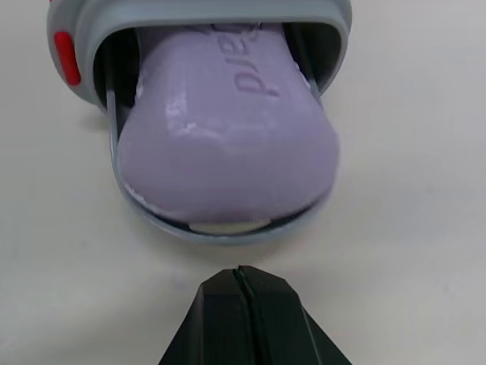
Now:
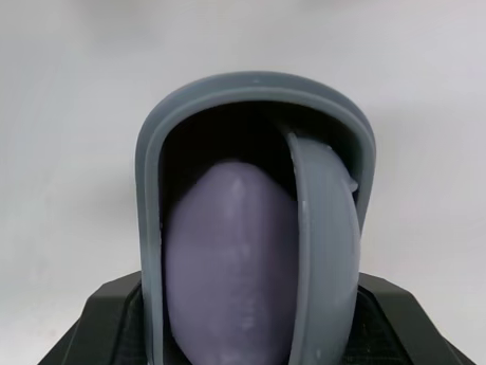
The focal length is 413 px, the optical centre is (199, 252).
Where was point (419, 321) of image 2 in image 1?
on the gripper
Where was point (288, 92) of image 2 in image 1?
moved
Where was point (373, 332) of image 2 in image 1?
on the gripper
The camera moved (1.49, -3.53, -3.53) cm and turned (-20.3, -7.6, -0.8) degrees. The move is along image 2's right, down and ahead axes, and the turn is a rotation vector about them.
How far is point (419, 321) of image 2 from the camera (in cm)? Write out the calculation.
Same point in image 1: it moves with the camera, so can't triangulate
Estimated depth ~ 6.7 cm
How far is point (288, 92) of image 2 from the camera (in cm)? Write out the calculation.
Same point in image 1: it moved, so can't triangulate
Estimated depth ~ 6.4 cm
